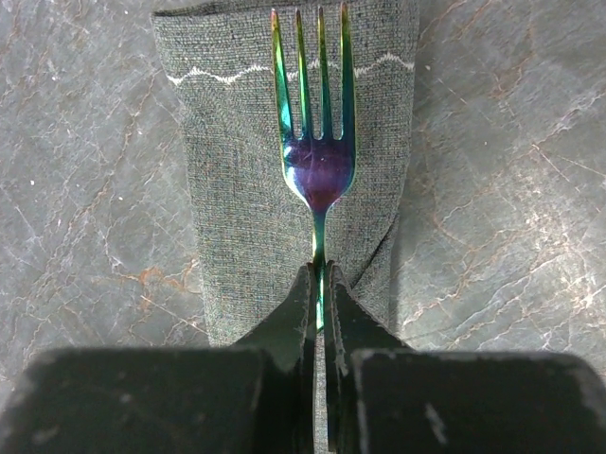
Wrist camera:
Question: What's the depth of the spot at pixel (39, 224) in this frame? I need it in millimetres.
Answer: 254 mm

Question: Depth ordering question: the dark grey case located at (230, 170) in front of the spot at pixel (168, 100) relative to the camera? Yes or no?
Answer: yes

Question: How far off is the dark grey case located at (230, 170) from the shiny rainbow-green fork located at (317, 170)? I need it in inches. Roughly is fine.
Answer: 2 in

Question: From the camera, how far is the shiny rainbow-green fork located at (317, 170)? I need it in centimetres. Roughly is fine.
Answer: 13 cm

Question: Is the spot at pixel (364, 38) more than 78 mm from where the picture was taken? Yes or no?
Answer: yes

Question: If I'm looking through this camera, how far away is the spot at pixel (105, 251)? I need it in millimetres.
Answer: 241 mm

